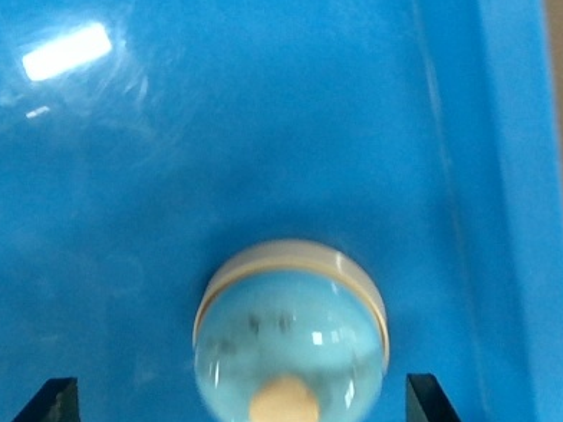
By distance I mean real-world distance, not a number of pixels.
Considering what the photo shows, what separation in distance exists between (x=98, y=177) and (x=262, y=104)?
0.061 meters

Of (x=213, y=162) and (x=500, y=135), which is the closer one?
(x=500, y=135)

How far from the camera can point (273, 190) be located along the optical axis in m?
0.181

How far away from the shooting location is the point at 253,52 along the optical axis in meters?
0.165

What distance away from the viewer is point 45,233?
0.642 feet

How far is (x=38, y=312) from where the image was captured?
208mm

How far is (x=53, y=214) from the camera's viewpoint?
0.193 meters

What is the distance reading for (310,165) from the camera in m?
0.177

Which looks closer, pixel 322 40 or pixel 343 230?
pixel 322 40

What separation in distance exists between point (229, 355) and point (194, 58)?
0.090m

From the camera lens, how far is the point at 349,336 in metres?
0.164

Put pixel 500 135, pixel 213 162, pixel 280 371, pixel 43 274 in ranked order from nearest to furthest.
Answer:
pixel 500 135
pixel 280 371
pixel 213 162
pixel 43 274

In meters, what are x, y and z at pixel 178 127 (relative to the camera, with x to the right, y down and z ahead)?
(-0.033, -0.027, 0.177)

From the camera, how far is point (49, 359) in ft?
0.708

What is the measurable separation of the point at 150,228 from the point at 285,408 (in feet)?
0.245

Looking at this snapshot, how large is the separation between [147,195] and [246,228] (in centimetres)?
3.5

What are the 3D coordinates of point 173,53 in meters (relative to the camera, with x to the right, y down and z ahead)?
(-0.033, -0.048, 0.168)

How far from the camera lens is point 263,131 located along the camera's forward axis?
0.174 meters

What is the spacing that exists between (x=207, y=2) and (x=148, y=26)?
0.020 metres

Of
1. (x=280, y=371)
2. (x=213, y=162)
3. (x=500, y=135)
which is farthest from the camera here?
(x=213, y=162)

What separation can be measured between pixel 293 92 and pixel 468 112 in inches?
2.03

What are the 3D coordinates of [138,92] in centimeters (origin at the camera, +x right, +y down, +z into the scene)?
(-4.5, -3.7, 17.4)
